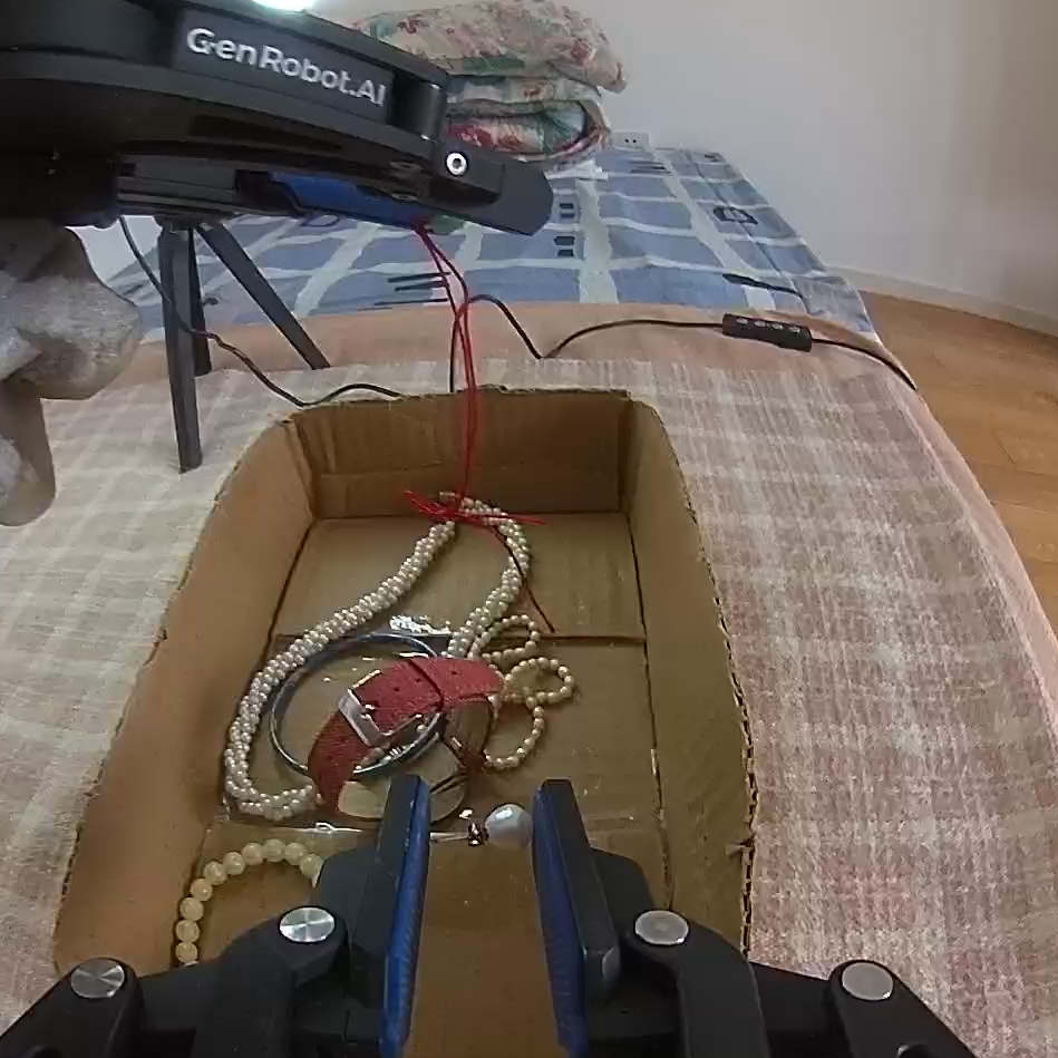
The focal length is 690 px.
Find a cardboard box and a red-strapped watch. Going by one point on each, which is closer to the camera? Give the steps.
Cardboard box: at (311, 521), depth ≈ 33.1 cm
Red-strapped watch: at (386, 707), depth ≈ 19.0 cm
Depths: 19.0 < 33.1
Closer to the camera: red-strapped watch
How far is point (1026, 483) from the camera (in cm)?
83.3
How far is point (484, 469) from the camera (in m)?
0.313
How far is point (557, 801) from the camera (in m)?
0.107
